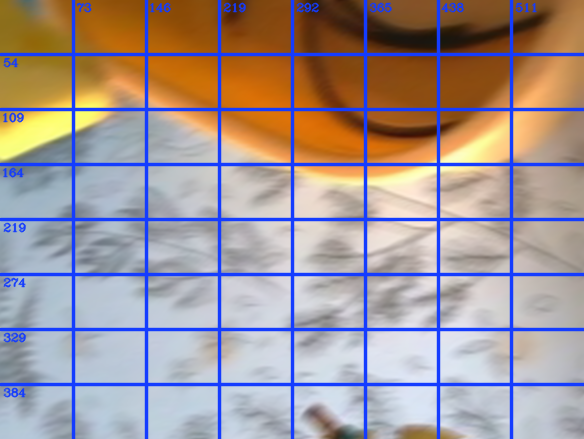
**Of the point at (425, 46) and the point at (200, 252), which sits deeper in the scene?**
That would be the point at (200, 252).

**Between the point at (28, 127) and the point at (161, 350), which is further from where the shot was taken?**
Looks like the point at (161, 350).

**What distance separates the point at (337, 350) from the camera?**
The camera is 244 mm from the point at (337, 350).

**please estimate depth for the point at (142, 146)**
The camera is 291 mm from the point at (142, 146).

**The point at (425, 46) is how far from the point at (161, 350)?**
It comes to 133 mm.

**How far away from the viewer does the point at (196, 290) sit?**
It's about 273 mm away.

